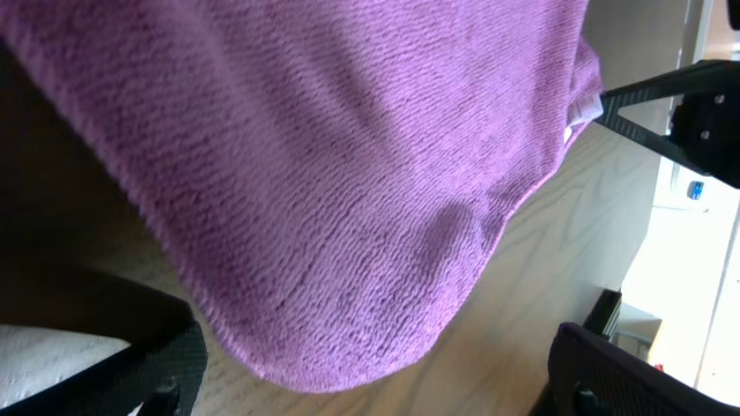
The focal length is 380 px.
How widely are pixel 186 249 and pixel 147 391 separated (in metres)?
0.029

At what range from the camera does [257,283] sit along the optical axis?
0.087 metres

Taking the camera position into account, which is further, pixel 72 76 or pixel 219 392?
pixel 219 392

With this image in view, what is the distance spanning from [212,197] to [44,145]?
0.098 feet

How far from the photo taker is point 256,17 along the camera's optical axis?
91 millimetres

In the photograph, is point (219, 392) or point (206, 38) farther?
point (219, 392)

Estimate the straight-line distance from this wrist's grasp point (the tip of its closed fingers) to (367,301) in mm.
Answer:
20

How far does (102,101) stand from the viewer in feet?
0.212

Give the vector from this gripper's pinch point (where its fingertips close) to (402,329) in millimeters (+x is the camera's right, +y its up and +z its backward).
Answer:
(11, -5, -25)

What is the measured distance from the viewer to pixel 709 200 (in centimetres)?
312.5

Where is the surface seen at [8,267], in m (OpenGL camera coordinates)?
(-0.065, -0.010, -0.067)

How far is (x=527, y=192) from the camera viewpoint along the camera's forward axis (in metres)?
0.203

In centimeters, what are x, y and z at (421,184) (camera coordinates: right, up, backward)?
(1.9, 1.0, -14.8)

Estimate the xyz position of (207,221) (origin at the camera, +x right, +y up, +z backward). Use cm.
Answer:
(-3.4, -0.3, -7.8)

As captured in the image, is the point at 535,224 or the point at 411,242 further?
the point at 535,224

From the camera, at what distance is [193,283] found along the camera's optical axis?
0.247 feet

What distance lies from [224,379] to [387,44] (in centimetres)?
11.4

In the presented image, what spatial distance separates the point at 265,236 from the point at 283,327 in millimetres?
23

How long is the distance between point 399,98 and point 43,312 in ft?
0.368

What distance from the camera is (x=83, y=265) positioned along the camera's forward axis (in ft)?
0.247

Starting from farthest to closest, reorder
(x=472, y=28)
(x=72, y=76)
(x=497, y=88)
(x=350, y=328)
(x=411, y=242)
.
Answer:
(x=497, y=88), (x=472, y=28), (x=411, y=242), (x=350, y=328), (x=72, y=76)

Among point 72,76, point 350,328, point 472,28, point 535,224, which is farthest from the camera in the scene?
point 535,224

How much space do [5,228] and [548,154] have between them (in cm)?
22.9

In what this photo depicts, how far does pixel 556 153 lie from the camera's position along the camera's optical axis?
222mm

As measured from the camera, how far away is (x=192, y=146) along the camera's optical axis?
7.5 centimetres

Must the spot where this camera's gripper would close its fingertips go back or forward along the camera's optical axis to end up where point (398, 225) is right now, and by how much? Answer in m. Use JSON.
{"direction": "forward", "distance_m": 0.037}

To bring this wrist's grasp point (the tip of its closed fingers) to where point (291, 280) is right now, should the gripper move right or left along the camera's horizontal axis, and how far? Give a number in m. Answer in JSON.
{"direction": "left", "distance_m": 0.020}
